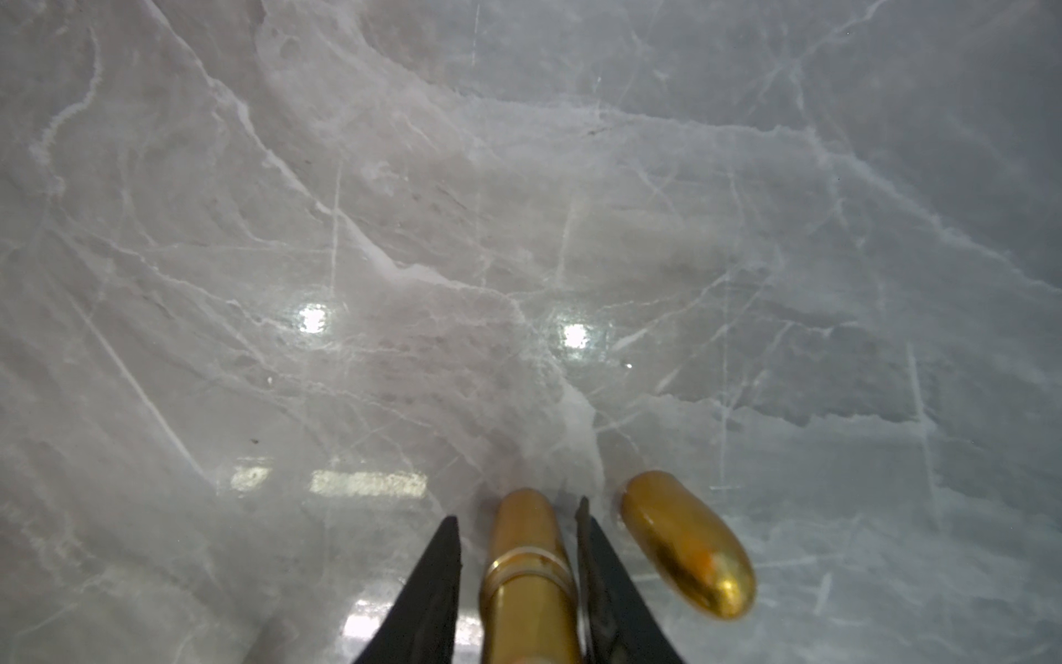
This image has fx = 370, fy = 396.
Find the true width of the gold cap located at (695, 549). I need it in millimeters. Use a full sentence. Edge to edge, the gold cap located at (695, 549) spans 18 millimeters.
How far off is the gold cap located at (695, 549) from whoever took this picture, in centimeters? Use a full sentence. From the viewpoint of this photo, the gold cap located at (695, 549) is 8 centimeters away.
